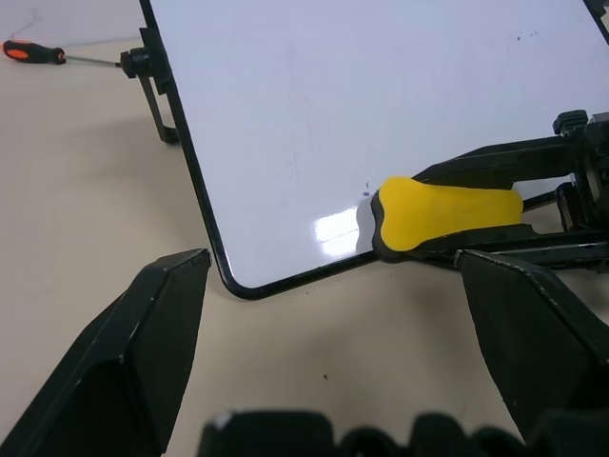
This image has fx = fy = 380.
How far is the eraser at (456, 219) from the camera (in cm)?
17.6
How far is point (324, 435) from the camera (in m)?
0.05
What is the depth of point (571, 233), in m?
0.15
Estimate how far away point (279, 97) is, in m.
0.19
